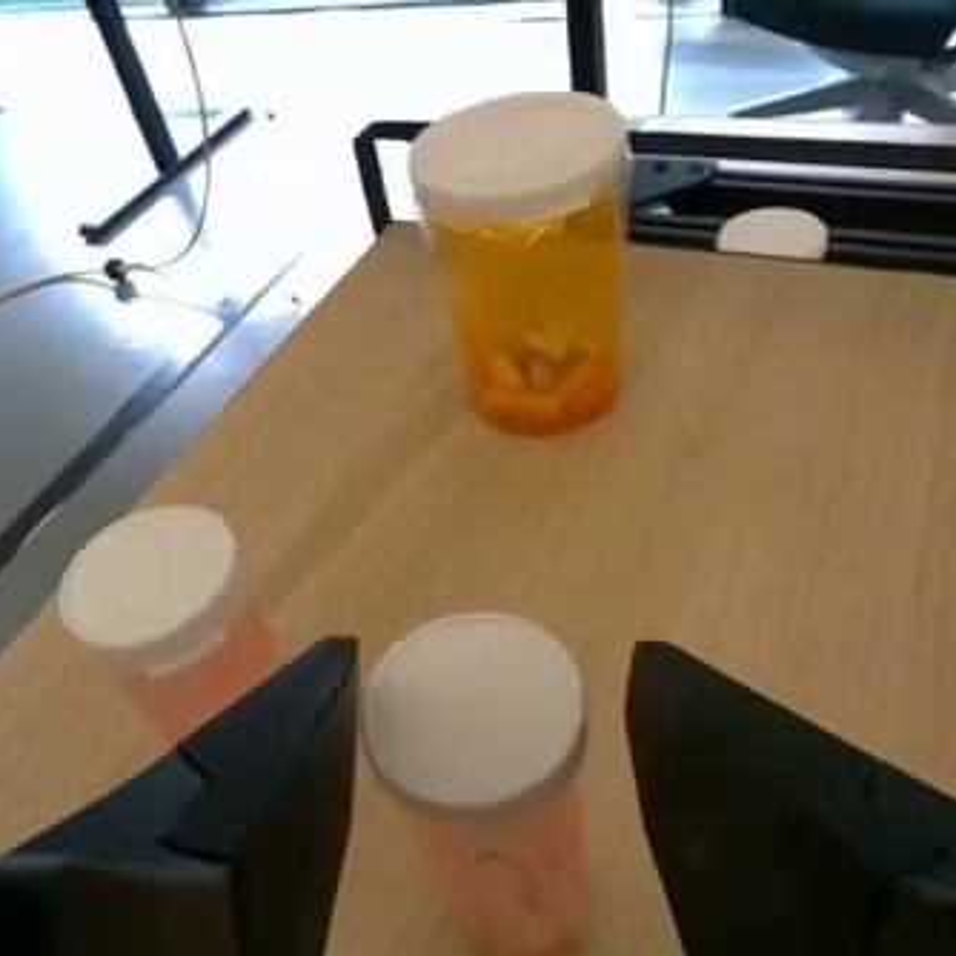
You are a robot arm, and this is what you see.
What's the overall length of the orange bottle?
(A) 0.08 m (B) 0.04 m
A

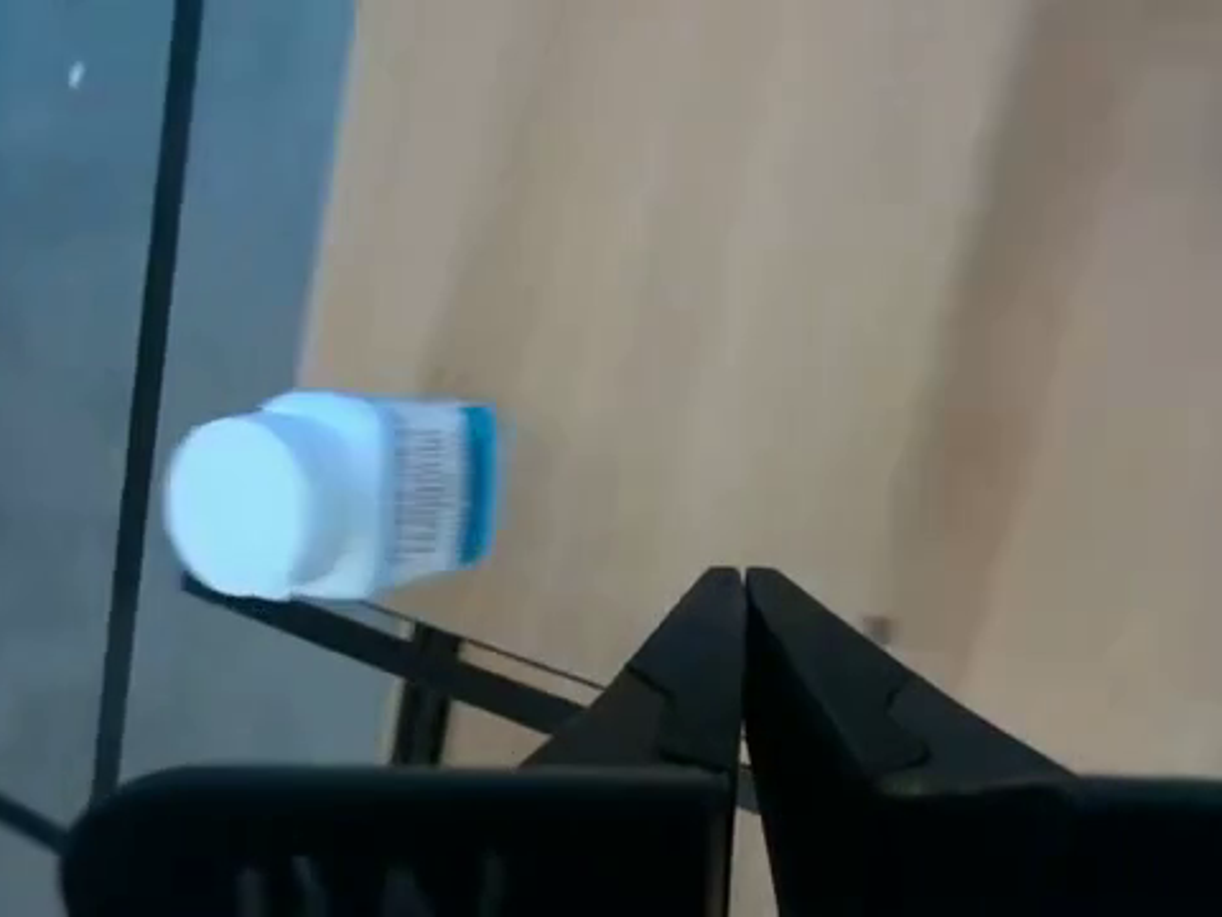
What's the overall length of the white bottle?
(A) 0.17 m (B) 0.04 m (C) 0.02 m (D) 0.09 m
D

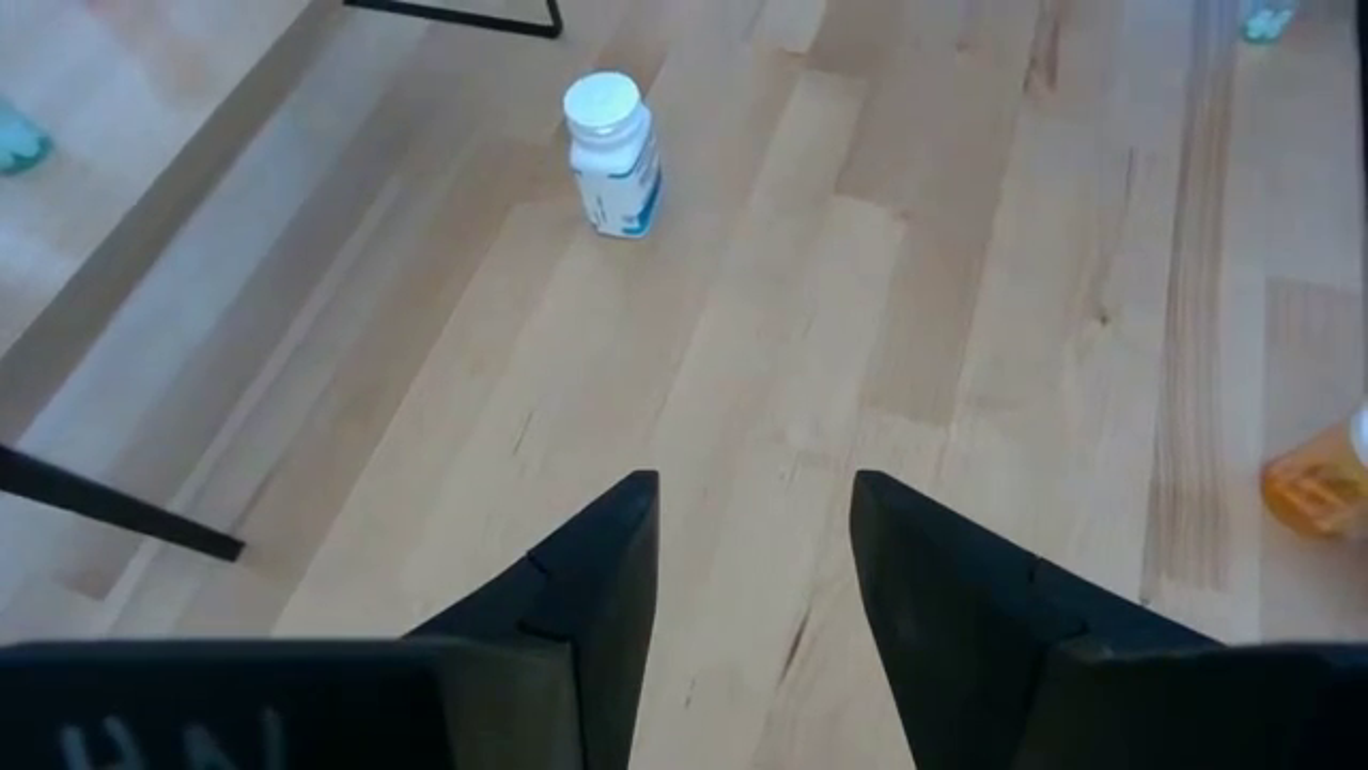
What's the overall length of the lone white bottle?
(A) 0.05 m (B) 0.16 m (C) 0.09 m
C

